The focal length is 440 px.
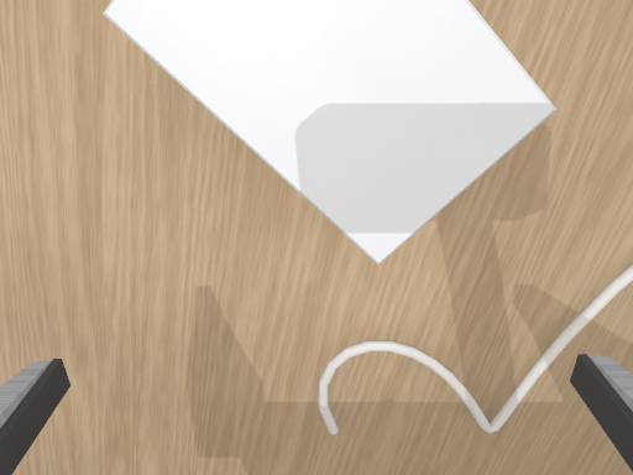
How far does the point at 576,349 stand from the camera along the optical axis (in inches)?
7.54

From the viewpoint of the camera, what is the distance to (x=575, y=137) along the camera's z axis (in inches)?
6.14

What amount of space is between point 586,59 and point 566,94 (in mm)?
12

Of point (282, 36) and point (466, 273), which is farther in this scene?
point (466, 273)

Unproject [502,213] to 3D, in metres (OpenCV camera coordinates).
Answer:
(0.070, -0.009, 0.167)

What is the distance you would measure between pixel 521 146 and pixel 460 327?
77mm

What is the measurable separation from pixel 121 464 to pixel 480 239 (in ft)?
0.67

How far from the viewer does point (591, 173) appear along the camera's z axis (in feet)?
0.53

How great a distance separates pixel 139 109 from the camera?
6.08 inches

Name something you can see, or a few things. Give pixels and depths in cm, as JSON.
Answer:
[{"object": "box", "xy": [350, 97], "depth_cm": 10.7}]

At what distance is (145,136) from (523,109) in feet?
0.40

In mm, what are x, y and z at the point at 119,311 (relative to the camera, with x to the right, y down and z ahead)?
(-83, 31, 188)

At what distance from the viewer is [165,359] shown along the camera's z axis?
0.647ft

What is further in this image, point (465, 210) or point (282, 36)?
point (465, 210)

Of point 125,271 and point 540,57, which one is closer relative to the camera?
point 540,57

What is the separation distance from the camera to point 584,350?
0.19 meters

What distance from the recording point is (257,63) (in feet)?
0.34

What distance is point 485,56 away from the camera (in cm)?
10.3
